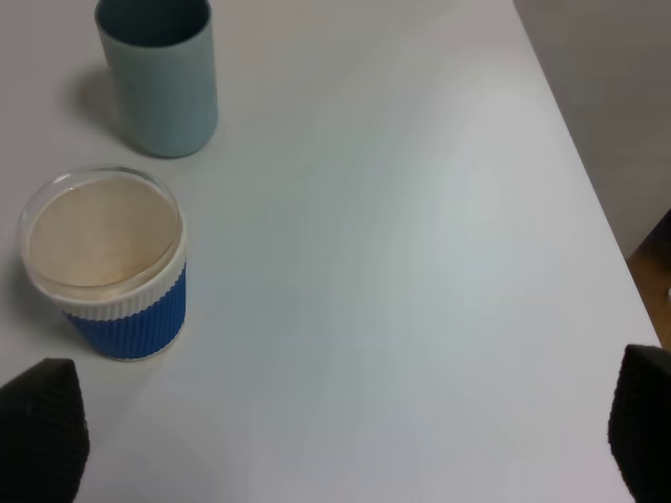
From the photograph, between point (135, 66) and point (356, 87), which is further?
point (356, 87)

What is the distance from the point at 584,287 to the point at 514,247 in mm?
52

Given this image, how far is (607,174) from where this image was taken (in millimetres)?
977

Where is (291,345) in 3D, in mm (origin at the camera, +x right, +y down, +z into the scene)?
(-27, 54, 373)

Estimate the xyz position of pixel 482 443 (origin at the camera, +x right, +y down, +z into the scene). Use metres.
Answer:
(0.079, 0.105, 0.352)

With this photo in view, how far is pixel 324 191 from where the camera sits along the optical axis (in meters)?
0.451

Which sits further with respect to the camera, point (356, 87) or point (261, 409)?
point (356, 87)

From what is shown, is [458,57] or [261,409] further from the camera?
[458,57]

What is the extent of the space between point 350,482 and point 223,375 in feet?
0.295

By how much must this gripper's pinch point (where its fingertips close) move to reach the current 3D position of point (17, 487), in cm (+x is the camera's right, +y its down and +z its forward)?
(-4.9, 0.4, -2.6)

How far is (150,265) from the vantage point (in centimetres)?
29.3

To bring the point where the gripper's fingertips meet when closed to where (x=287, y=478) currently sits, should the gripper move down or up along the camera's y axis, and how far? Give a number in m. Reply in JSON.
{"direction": "down", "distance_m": 0.085}

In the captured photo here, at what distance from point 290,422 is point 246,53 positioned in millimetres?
321

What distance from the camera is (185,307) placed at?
1.204 ft

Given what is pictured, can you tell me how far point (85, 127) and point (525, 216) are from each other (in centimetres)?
32.1

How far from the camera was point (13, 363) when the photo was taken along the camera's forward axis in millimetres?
346

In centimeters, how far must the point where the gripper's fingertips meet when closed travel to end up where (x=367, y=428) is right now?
23.8

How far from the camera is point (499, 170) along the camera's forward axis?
0.486 m

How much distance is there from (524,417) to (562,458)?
28 mm

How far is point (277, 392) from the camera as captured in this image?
1.163 ft

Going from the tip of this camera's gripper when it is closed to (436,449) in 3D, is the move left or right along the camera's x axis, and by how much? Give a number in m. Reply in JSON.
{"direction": "right", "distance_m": 0.051}

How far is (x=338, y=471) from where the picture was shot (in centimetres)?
33.3

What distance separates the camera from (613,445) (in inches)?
4.87

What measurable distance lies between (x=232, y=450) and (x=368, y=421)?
0.074 metres

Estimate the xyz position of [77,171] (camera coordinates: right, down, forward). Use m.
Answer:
(-0.129, -0.040, 0.318)
